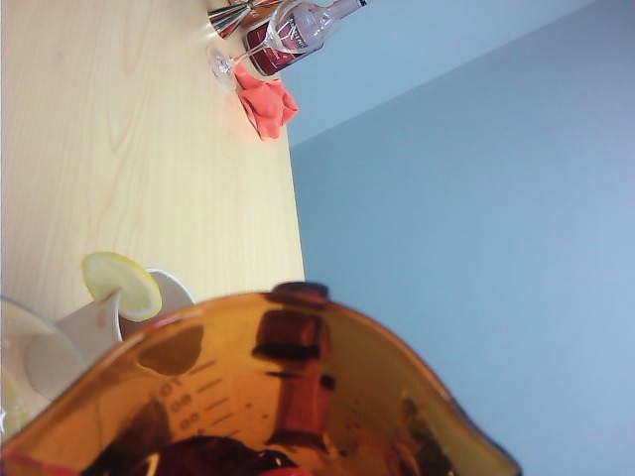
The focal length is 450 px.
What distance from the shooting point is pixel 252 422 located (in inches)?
3.83

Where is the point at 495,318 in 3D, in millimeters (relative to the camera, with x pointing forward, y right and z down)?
(1677, 638, 305)

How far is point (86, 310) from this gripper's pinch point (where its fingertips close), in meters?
0.222

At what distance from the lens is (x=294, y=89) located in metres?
2.322

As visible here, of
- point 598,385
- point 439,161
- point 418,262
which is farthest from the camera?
point 439,161

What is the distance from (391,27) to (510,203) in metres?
0.972

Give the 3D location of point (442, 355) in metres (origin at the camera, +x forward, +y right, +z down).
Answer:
(1.694, 0.445, 0.446)

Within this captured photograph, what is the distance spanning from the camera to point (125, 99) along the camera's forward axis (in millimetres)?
485

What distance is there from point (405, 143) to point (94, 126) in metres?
1.985

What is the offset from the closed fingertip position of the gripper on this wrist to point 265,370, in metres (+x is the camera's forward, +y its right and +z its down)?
(-0.007, -0.002, -0.011)

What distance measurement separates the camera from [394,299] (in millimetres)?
1897

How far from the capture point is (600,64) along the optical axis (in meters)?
1.951

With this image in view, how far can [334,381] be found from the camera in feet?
0.290

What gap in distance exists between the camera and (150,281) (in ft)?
0.822

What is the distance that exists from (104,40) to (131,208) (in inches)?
7.90

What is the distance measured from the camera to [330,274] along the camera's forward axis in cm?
210.7

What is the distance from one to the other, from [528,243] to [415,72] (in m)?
1.082

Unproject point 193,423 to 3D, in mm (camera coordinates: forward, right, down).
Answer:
(90, -26, 37)

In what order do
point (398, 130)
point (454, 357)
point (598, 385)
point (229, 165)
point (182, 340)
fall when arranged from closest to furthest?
point (182, 340), point (229, 165), point (598, 385), point (454, 357), point (398, 130)

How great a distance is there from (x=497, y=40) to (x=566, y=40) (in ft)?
0.988

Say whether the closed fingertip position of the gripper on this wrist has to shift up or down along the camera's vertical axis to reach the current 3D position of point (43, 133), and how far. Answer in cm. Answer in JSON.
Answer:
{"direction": "up", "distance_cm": 12.2}

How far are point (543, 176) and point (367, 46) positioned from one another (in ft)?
3.276

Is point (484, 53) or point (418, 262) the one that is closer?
point (418, 262)

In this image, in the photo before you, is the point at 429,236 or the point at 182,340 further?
the point at 429,236

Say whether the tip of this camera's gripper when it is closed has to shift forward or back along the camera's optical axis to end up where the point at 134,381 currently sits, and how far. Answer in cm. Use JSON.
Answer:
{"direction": "back", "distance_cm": 2.0}

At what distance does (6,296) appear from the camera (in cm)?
29.6

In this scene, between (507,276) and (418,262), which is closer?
(507,276)
